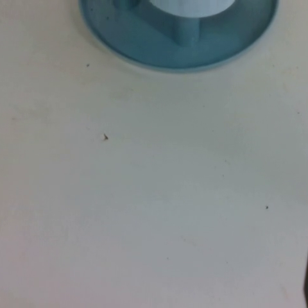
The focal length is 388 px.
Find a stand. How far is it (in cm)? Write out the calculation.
Location: (170, 52)
Opposite edges: (95, 35), (260, 35)
Apparent size = 260 - 95 = 165 px
Actual size ~ 15.1 cm
Depth = focal length * actual size / apparent size = 388 * 15.1 / 165 = 35.5 cm
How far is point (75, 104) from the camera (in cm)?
33.4
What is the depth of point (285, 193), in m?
0.303
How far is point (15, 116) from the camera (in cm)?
33.0
